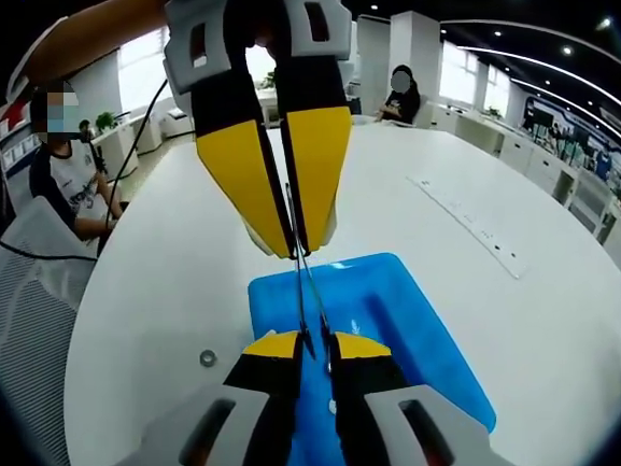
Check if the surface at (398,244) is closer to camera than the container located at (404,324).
No
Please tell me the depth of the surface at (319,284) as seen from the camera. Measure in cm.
Approximately 17.8cm
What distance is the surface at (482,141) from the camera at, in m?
Approximately 2.153m
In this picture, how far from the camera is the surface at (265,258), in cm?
Approximately 25.2cm
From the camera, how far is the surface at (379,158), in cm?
Approximately 50.2cm
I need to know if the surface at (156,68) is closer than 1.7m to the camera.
No
